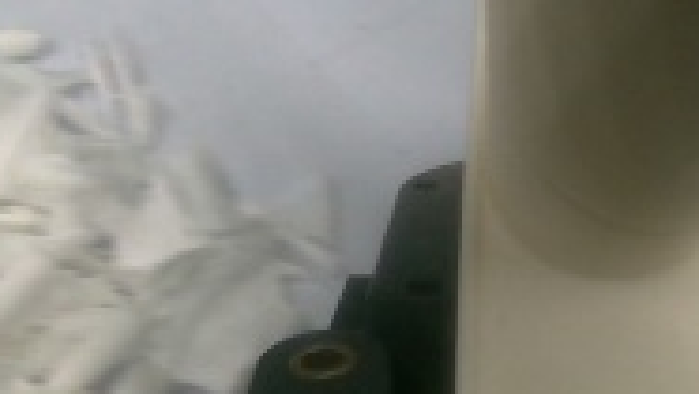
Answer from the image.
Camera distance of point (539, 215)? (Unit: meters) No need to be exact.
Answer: 0.08 m
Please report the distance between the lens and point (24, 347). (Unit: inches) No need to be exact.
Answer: 6 in
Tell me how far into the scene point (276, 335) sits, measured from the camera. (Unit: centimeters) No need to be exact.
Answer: 16 cm
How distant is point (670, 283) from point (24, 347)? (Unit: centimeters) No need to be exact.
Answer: 12 cm
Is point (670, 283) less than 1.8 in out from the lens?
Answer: no
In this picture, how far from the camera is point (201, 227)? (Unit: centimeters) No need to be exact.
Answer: 17 cm
